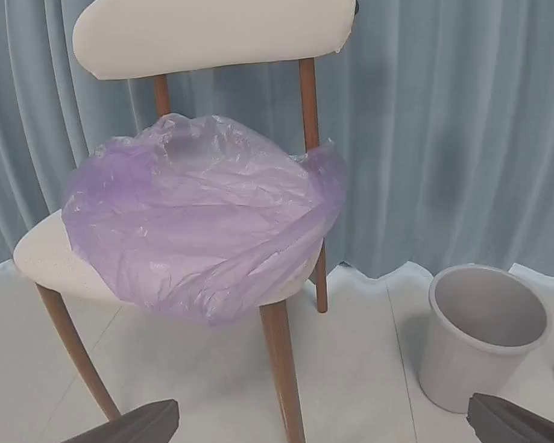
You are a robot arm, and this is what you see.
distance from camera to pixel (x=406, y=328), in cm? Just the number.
72.2
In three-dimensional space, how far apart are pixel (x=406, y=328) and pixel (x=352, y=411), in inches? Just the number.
10.9
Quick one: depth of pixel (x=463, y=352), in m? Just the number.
0.412
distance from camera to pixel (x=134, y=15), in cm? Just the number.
43.1
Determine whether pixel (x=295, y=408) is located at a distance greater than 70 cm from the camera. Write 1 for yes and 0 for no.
0
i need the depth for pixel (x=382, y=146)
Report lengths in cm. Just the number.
68.3
